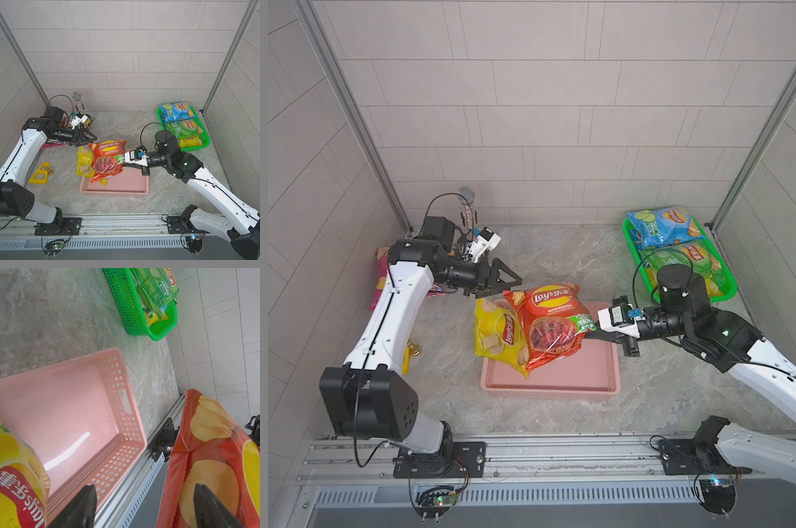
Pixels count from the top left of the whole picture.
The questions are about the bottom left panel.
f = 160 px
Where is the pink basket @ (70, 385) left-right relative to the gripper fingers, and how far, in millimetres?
From here, 165mm to the left.
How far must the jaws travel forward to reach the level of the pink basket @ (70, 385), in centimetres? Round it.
27cm forward.
